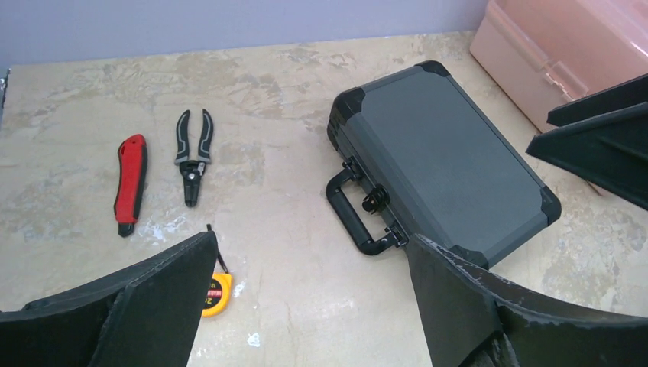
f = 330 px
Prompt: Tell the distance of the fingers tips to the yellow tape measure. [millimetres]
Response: about 343 millimeters

